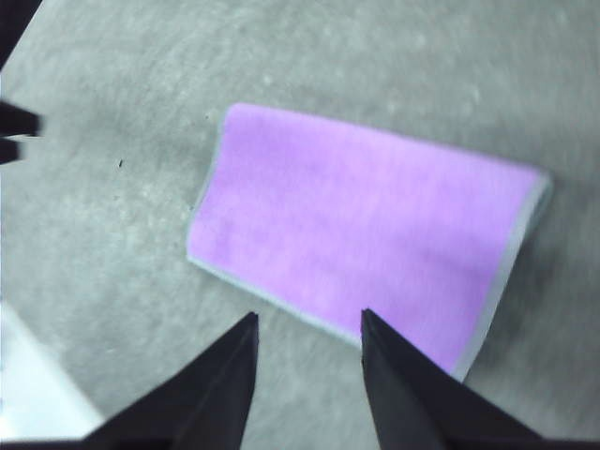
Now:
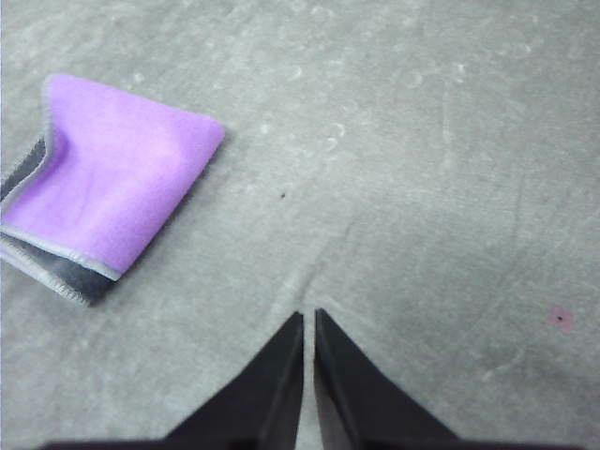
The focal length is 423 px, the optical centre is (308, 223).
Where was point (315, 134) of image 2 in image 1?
[447, 105]
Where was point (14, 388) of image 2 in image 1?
hidden
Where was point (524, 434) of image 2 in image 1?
out of view
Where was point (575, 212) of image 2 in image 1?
out of view
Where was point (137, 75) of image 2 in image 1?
[266, 78]
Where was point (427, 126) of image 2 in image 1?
[580, 72]
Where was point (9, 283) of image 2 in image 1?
[198, 280]
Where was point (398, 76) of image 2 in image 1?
[538, 20]
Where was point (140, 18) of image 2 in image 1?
[260, 20]
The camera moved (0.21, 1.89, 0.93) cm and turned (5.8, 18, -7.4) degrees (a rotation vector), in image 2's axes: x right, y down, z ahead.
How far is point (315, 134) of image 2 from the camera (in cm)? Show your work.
Same point in image 1: (447, 105)
Lens distortion: small
Corrected for the turn = (447, 105) rotated by (-5.8, -18, 7.4) degrees = (318, 164)
Shift in y = 164 − 134 = 30 px
Pixels from centre = 164 − 223 = -59 px
Depth = (focal length × move down − pixels from centre × move ahead) ÷ shift = (423 × 1.89 − (-59) × 0.93) ÷ 30 = (799.47 − (-54.87)) ÷ 30 = 854.34 ÷ 30 = 28.5 cm
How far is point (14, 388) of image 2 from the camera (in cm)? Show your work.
Same point in image 1: hidden, so can't triangulate
Depth by eye ≈ 23.2 cm
